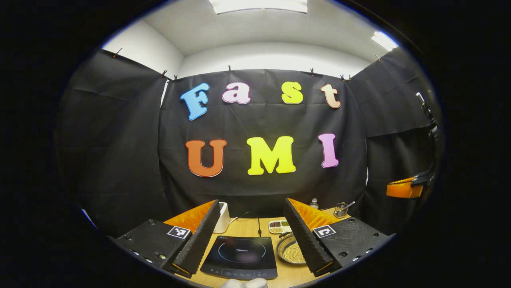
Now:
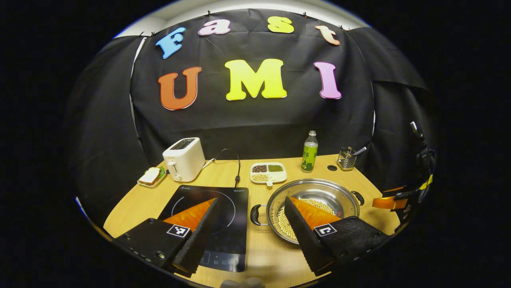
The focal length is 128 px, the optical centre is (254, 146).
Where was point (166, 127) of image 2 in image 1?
[193, 189]
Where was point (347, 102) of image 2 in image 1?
[344, 164]
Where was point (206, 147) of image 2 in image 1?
[230, 209]
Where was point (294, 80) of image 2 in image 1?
[301, 156]
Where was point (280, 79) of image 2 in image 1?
[291, 156]
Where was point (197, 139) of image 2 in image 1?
[225, 204]
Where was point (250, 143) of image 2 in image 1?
[265, 207]
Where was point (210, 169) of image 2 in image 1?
[235, 224]
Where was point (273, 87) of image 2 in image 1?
[285, 163]
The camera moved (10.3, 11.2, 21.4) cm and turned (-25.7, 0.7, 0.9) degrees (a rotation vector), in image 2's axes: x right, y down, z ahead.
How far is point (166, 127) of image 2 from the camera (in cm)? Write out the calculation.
Same point in image 1: (193, 189)
Lens distortion: too large to triangulate
Depth by eye ≈ 68.5 cm
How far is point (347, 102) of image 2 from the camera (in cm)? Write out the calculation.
Same point in image 1: (344, 164)
Lens distortion: too large to triangulate
Depth by eye ≈ 65.1 cm
